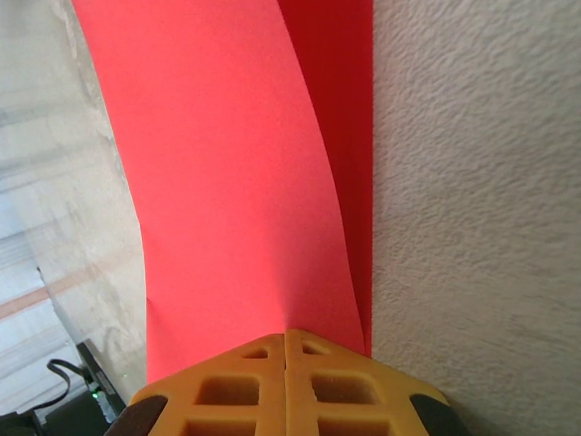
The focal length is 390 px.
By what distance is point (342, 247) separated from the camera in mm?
66

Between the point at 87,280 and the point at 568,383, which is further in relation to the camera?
the point at 87,280

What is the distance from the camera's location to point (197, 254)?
0.112m

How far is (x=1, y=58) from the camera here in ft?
0.709

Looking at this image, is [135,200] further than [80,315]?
No

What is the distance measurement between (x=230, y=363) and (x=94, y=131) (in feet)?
0.360

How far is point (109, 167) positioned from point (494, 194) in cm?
13.8

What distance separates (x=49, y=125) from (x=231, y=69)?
168mm

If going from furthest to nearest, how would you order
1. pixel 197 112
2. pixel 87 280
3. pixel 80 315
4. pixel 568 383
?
pixel 80 315, pixel 87 280, pixel 197 112, pixel 568 383

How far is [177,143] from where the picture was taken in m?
0.095

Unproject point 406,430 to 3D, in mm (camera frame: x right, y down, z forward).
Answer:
(16, 30, 56)

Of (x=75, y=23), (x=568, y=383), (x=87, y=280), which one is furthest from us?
(x=87, y=280)

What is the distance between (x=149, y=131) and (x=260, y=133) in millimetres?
49

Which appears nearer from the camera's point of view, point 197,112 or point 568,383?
point 568,383

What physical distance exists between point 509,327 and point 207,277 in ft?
0.266

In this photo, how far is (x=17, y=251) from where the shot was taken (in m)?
0.616

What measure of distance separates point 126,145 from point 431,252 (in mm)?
102

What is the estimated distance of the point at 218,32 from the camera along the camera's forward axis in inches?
2.65

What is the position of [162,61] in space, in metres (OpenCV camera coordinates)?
(-0.028, -0.035, 0.085)

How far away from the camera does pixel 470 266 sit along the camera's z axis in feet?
0.167

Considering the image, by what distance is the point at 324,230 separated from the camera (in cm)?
6.8

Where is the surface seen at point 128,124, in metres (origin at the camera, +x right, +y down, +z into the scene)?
(-0.048, -0.028, 0.114)

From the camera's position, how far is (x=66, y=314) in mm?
543
